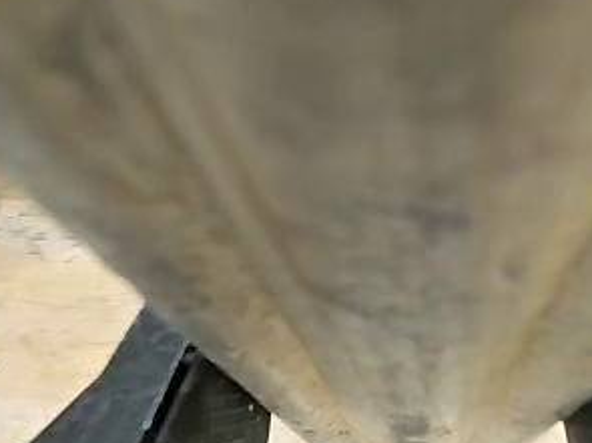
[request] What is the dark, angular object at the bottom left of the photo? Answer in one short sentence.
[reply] It seems to be one of the gripper's fingers.
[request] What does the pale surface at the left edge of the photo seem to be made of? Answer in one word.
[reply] Wood
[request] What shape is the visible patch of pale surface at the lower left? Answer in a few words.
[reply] Roughly triangular
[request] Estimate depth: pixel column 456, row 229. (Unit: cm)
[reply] 6 centimetres
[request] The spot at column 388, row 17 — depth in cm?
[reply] 5 centimetres
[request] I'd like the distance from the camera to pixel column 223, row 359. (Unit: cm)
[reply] 7 centimetres
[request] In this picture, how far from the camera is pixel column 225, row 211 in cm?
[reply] 6 centimetres
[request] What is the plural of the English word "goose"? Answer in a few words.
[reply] The plural is "geese"
